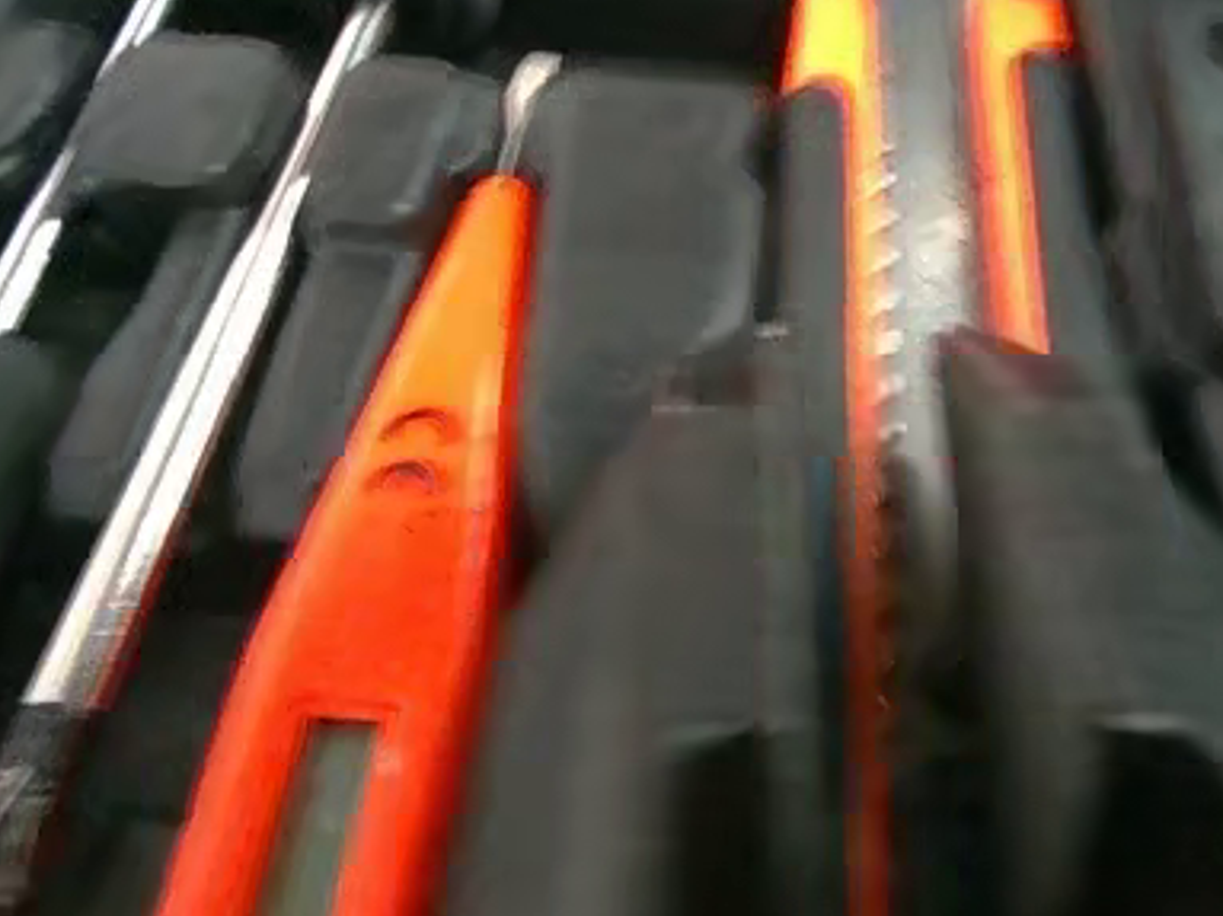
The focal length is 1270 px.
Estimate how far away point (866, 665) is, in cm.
8.5
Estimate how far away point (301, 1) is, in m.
0.139
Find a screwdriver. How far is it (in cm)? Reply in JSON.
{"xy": [311, 860], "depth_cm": 8.0}
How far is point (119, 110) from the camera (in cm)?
11.5
